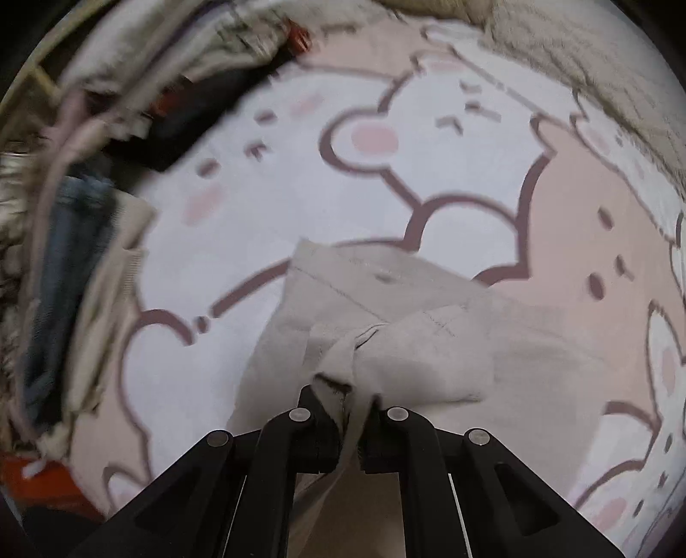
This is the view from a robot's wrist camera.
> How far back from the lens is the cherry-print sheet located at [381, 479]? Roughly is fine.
Not in frame.
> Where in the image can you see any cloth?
[386, 309]
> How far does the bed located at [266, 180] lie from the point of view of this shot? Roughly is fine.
Roughly 21 cm.
